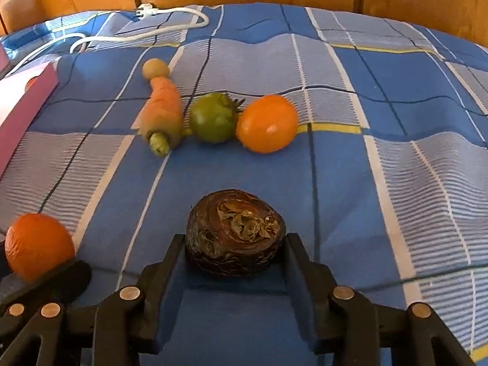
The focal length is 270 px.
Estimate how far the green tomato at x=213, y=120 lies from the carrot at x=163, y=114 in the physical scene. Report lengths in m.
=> 0.031
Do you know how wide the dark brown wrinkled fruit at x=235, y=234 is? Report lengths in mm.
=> 40
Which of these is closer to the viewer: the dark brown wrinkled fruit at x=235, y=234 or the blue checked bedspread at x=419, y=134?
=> dark brown wrinkled fruit
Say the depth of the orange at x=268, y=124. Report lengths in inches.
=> 6.1
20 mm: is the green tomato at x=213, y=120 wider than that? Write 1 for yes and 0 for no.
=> 1
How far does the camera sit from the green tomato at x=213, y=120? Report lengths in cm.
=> 16.1
